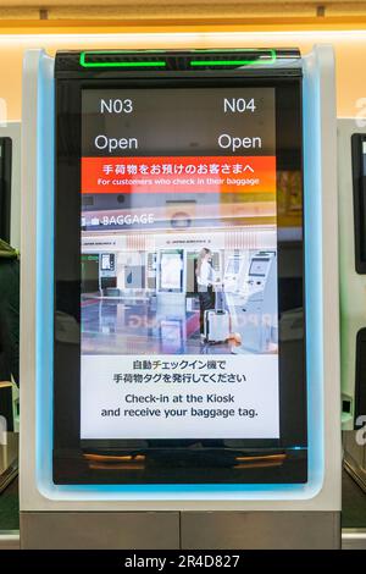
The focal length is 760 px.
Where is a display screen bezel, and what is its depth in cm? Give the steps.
Pixel: (72, 291)
Endpoints: (145, 78), (164, 481)
Size in pixels = sqrt((164 - 145)^2 + (481 - 78)^2) = 403 px
Real size ≈ 81.2 cm
Distance = focal length * real size / size in pixels = 760 * 81.2 / 403 = 153.1 cm
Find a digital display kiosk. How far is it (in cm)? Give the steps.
Pixel: (179, 270)
Endpoints: (179, 50), (179, 526)
Size in pixels = 526 - 50 = 476 px
Real size ≈ 95.8 cm
Distance = focal length * real size / size in pixels = 760 * 95.8 / 476 = 153.0 cm
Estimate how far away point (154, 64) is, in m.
1.525
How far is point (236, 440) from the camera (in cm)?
152.7
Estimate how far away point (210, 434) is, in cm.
153.1
